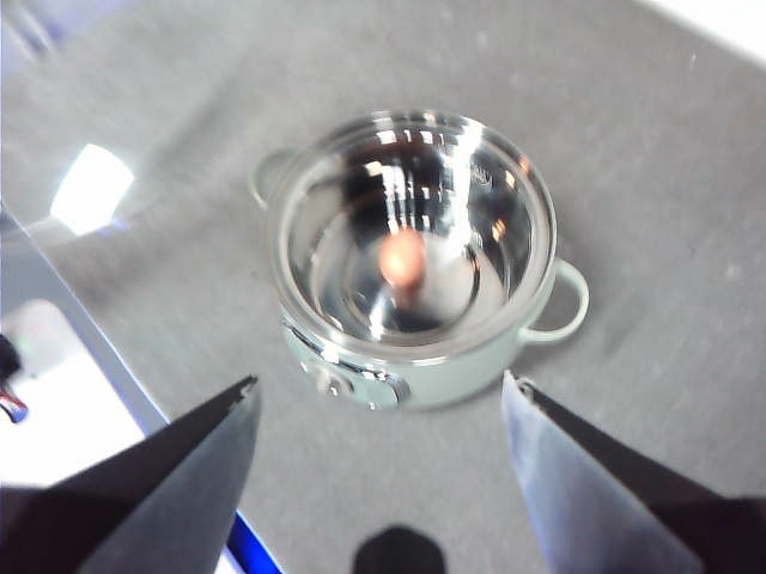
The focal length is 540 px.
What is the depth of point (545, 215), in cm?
43.0
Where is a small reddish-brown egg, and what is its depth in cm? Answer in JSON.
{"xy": [402, 261], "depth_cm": 47.5}
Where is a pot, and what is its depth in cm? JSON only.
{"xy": [420, 348], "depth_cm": 39.2}
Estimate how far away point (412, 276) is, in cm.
47.7
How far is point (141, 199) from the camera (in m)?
0.622
